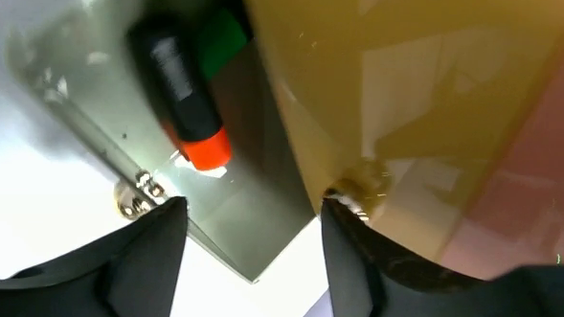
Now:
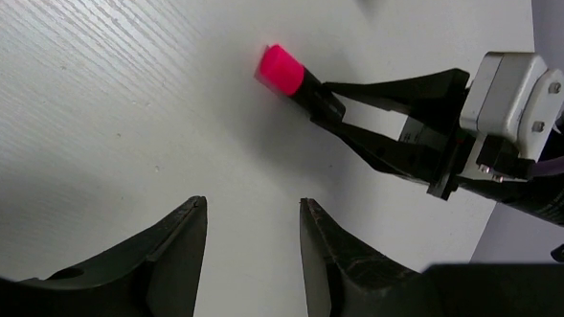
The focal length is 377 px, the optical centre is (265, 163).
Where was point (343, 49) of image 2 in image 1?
hidden
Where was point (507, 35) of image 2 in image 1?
hidden
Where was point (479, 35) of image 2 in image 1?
hidden
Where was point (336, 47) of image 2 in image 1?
hidden
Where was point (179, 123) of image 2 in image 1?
out of view
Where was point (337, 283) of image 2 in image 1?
on the gripper
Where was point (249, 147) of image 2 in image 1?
out of view
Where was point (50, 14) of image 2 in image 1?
out of view
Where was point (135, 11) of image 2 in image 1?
out of view
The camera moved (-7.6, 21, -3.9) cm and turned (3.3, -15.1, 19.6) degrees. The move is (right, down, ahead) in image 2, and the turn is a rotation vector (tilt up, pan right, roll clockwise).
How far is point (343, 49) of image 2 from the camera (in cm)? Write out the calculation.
Same point in image 1: hidden, so can't triangulate
Depth ≈ 33.8 cm
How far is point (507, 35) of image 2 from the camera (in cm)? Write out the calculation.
Same point in image 1: hidden, so can't triangulate
Depth ≈ 60.3 cm
